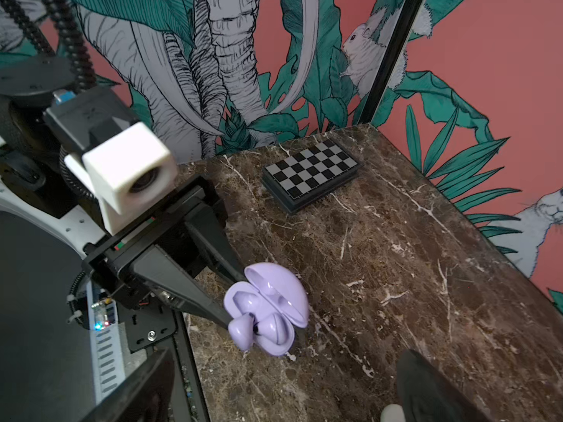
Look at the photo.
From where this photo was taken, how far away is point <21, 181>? ~22.6 centimetres.
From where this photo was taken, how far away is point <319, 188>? ~61.0 centimetres.
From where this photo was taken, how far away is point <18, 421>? ~33.3 centimetres.
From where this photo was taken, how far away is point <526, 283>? ~58.0 centimetres.
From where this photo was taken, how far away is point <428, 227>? ~63.9 centimetres.
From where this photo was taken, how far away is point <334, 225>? ~59.8 centimetres.
